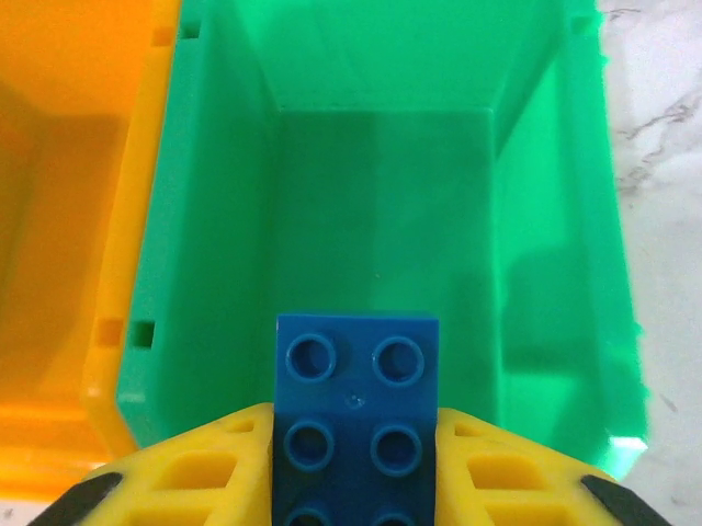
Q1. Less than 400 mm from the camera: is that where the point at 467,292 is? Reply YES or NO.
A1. YES

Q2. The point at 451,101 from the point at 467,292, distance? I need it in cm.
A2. It's about 8.6 cm.

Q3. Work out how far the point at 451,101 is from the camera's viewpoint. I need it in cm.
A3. Estimated at 19.4 cm.

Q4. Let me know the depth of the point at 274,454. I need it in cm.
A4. 7.8 cm.

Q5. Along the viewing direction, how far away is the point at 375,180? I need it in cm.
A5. Maybe 19.6 cm.

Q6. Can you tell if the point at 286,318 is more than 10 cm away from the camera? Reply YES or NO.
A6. NO

